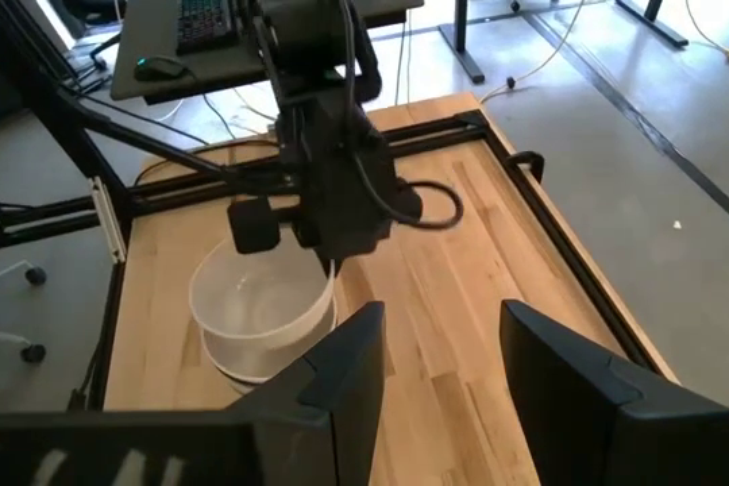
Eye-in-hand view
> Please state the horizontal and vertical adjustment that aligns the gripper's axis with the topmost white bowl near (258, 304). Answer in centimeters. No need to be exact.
left by 18 centimeters, then down by 19 centimeters
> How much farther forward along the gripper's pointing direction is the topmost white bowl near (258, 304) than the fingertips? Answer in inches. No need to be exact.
14 inches
